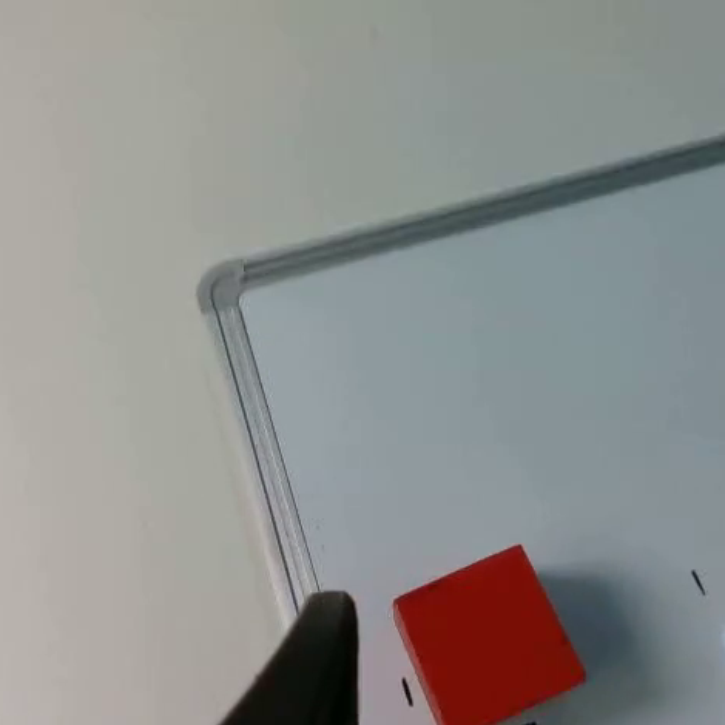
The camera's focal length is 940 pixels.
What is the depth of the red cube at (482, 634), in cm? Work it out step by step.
Actual span: about 4.8 cm
Endpoints: (455, 573), (517, 712)
Span in pixels = sqrt((517 - 455)^2 + (712 - 573)^2) = 152 px
Distance = focal length * actual span / span in pixels = 940 * 4.8 / 152 = 29.7 cm
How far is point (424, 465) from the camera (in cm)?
39.3
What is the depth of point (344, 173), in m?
0.47
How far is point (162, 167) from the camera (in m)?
0.47
